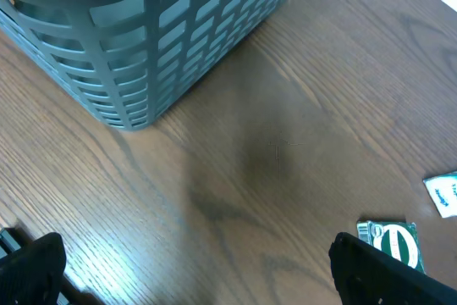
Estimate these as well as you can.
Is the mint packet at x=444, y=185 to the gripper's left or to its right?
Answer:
right
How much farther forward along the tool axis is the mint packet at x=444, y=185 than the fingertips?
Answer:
approximately 232 mm
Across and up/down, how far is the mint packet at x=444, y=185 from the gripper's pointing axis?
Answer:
right 327 mm and down 123 mm
